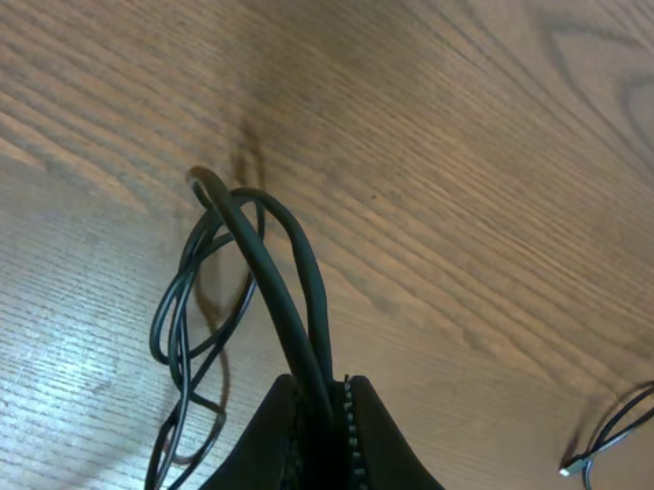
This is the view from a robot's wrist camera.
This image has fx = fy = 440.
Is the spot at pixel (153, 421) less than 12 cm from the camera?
No.
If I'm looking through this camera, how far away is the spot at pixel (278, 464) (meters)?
I'd estimate 0.062 m.
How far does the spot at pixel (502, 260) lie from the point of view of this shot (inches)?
It's about 13.5 in away.
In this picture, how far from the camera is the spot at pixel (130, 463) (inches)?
10.9 in from the camera.
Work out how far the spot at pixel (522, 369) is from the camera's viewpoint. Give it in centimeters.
35.9 cm, roughly.
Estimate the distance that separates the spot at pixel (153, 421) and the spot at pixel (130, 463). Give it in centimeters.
That's roughly 3.0 cm.
